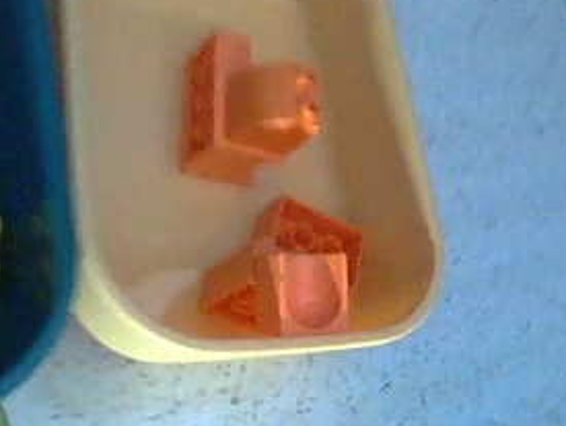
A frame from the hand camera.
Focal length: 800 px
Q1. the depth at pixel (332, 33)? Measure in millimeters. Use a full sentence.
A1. Pixel (332, 33) appears at a camera distance of 434 millimeters.

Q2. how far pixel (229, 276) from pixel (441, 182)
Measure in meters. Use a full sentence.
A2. The distance from pixel (229, 276) to pixel (441, 182) is 0.177 meters.

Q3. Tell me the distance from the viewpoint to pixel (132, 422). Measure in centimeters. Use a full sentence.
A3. The camera sees pixel (132, 422) at a depth of 33.7 centimeters.

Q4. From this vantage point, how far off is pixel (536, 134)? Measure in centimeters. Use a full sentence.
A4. The distance from the camera to pixel (536, 134) is 53.5 centimeters.

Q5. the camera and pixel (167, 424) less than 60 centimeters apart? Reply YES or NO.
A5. YES

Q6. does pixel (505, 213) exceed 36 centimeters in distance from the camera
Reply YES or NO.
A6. YES

